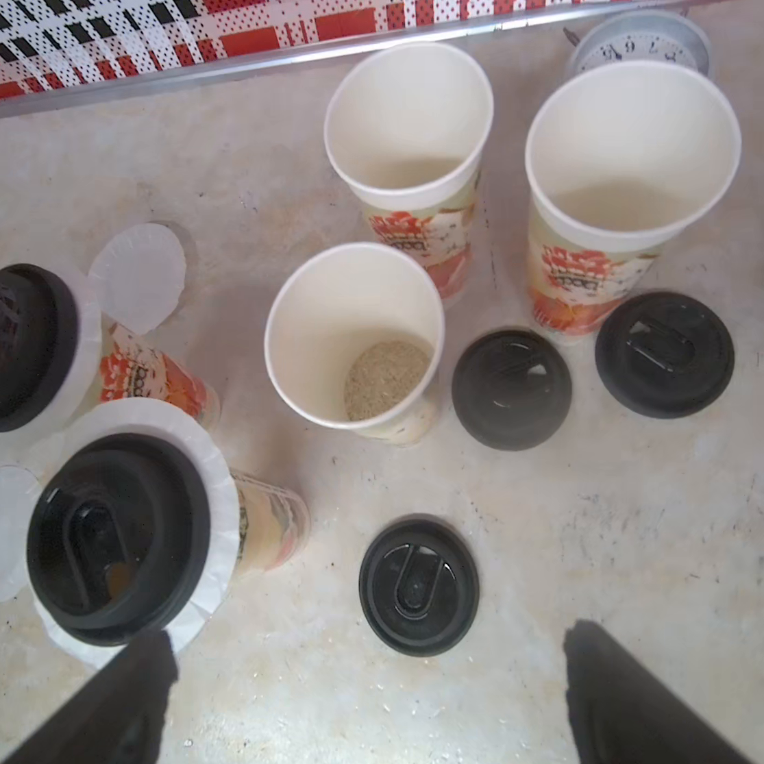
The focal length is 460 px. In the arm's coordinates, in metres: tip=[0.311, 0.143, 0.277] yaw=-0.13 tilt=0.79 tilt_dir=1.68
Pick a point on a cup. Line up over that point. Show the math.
Cup: at (410, 109)
Spot straight below the gripper: (447, 590)
Error right in the image: about 0.001 m
Error up in the image: about 0.252 m
Image right, in the arm's axes = (cos(yaw), sin(yaw)) = (cos(-0.13), sin(-0.13)) = (0.992, -0.130)
Image up, in the arm's axes = (-sin(yaw), cos(yaw)) = (0.130, 0.992)
Move = error right * image right + error up * image up = 0.001 * (0.992, -0.130) + 0.252 * (0.130, 0.992) = (0.034, 0.250) m
Goal = tip + move = (0.311, 0.143) + (0.034, 0.250) = (0.345, 0.393) m
Length of the move = sqrt(0.034^2 + 0.250^2) = 0.252 m
Lined up already (within 0.02 m)? 0.252 >= 0.02, so no
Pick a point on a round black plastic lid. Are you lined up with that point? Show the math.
Round black plastic lid: at (415, 572)
Spot straight below the gripper: (447, 590)
Error right in the image: about -0.023 m
Error up in the image: about 0.011 m
Image right, in the arm's axes = (cos(yaw), sin(yaw)) = (cos(-0.13), sin(-0.13)) = (0.992, -0.130)
Image up, in the arm's axes = (-sin(yaw), cos(yaw)) = (0.130, 0.992)
Move = error right * image right + error up * image up = -0.023 * (0.992, -0.130) + 0.011 * (0.130, 0.992) = (-0.021, 0.014) m
Goal = tip + move = (0.311, 0.143) + (-0.021, 0.014) = (0.290, 0.157) m
Length of the move = sqrt((-0.021)^2 + 0.014^2) = 0.025 m
Lined up (within 0.02 m)? 0.025 >= 0.02, so no
